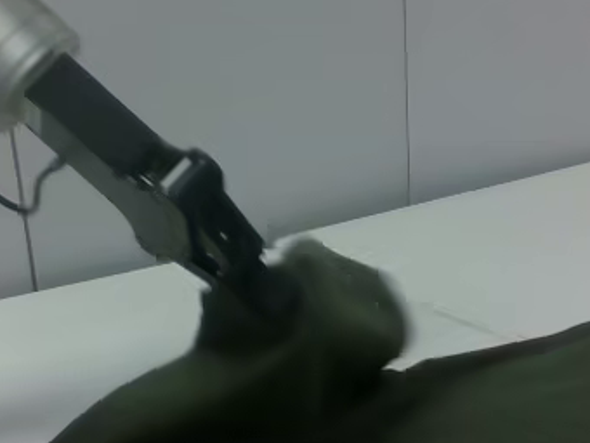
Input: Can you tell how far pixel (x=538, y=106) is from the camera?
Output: Roughly 109.9 cm.
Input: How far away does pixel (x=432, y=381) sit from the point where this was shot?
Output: Roughly 59.4 cm.
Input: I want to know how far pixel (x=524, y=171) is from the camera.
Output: Roughly 110.6 cm.
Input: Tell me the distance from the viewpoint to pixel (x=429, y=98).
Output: Roughly 103.2 cm.
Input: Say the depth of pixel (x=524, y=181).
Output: Roughly 108.4 cm.
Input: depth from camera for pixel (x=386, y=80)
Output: Roughly 100.3 cm.
